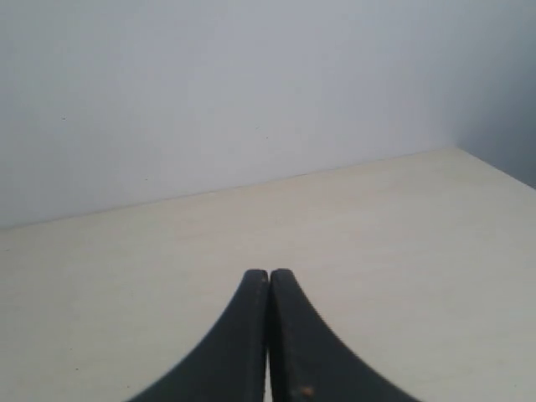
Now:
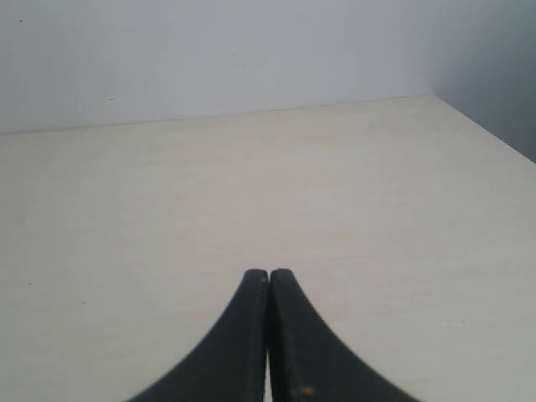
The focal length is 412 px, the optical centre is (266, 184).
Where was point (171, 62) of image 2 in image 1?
[200, 141]
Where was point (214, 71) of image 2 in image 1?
[241, 145]
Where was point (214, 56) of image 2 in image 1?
[240, 132]
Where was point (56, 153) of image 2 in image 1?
[98, 235]
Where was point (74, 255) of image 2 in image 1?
[119, 336]
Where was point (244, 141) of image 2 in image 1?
[274, 208]
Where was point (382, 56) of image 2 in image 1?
[400, 116]
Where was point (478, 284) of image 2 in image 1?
[527, 344]
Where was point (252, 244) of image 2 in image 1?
hidden
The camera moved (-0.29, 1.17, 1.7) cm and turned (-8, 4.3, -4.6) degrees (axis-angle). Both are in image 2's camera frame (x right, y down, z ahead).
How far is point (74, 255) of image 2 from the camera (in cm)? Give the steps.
Same point in image 1: (119, 336)
Lens distortion: small
With the camera's turn undone = (119, 336) rotated by (8, -4.3, 4.6) degrees = (80, 264)
Parallax in y = 264 - 255 = 9 px, too small to triangulate
Depth by eye ~ 39.7 cm
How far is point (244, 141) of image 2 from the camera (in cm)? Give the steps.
Same point in image 1: (274, 208)
Lens distortion: small
With the camera's turn undone = (274, 208) rotated by (8, -4.3, 4.6) degrees = (243, 150)
Parallax in y = 150 - 141 = 9 px, too small to triangulate
Depth by eye ~ 59.4 cm
